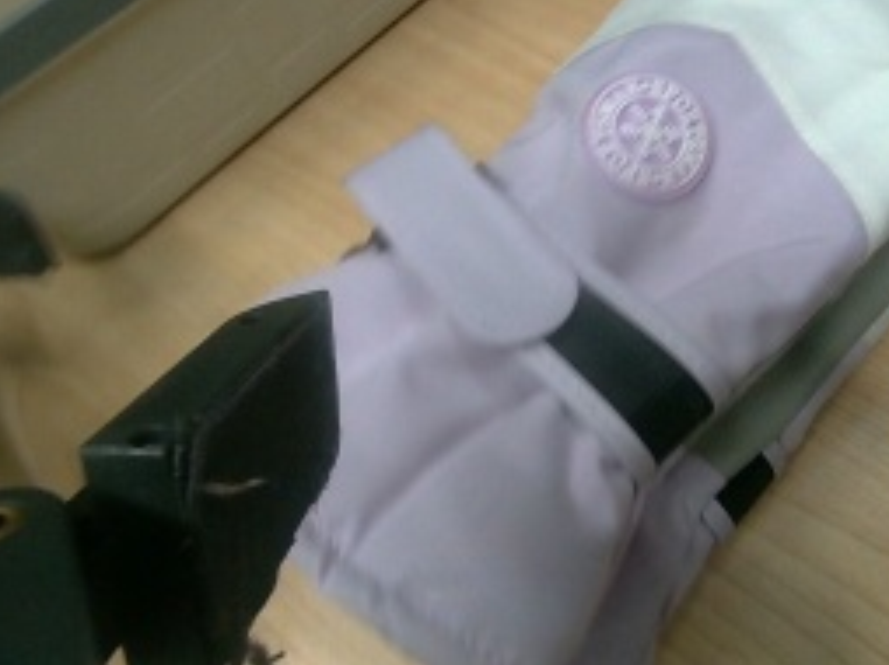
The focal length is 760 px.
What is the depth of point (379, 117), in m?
0.30
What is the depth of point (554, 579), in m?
0.13
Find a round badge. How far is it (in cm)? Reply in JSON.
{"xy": [645, 131], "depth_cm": 16.3}
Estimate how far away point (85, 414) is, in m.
0.25
